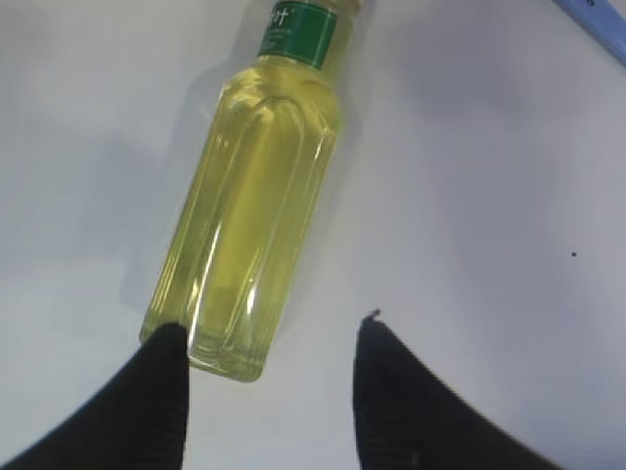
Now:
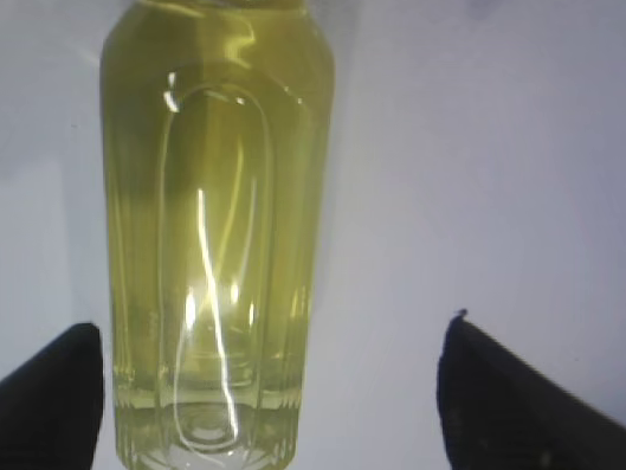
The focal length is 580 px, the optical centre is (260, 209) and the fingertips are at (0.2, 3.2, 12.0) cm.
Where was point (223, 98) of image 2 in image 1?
[284, 109]
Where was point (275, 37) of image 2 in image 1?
[316, 92]
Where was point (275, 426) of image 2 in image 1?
[254, 342]
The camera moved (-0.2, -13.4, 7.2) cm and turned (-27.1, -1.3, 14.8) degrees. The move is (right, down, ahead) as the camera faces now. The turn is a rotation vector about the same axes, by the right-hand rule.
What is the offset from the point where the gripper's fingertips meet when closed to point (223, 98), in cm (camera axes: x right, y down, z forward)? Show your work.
In image 1: (284, 109)
Lens distortion: small
With the camera's turn undone = (284, 109) rotated by (27.1, 1.3, -14.8) degrees = (230, -229)
Parallax in y = -229 - 98 = -327 px
Pixels from centre = -229 - 209 = -438 px
Depth = (focal length * move down - pixels from centre * move ahead) / parallax = (580 * (-13.4) - (-438) * 7.2) / (-327) = (-7772 - (-3153.6)) / (-327) = -4618.4 / (-327) = 14.1 cm
Right of the camera = (x - centre x) * depth / focal length = (223 - 260) * 14.1 / 580 = -0.9 cm
Down from the camera = (y - centre y) * depth / focal length = (98 - 209) * 14.1 / 580 = -2.7 cm
From the fingertips = (right, down, depth) - fingertips = (-0.9, -2.7, 14.1) - (0.2, 3.2, 12.0) = (-1.1, -5.9, 2.1) cm
If I closed now, would that point be between the fingertips? no
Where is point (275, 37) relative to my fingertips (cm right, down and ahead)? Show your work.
In image 1: (316, 92)
Lens distortion: small
With the camera's turn undone = (316, 92) rotated by (27.1, 1.3, -14.8) degrees = (263, -266)
Parallax in y = -266 - 37 = -303 px
Pixels from centre = -266 - 209 = -475 px
Depth = (focal length * move down - pixels from centre * move ahead) / parallax = (580 * (-13.4) - (-475) * 7.2) / (-303) = (-7772 - (-3420)) / (-303) = -4352 / (-303) = 14.4 cm
Right of the camera = (x - centre x) * depth / focal length = (275 - 260) * 14.4 / 580 = 0.4 cm
Down from the camera = (y - centre y) * depth / focal length = (37 - 209) * 14.4 / 580 = -4.3 cm
From the fingertips = (right, down, depth) - fingertips = (0.4, -4.3, 14.4) - (0.2, 3.2, 12.0) = (0.2, -7.5, 2.4) cm
If I closed now, would that point be between the fingertips? no
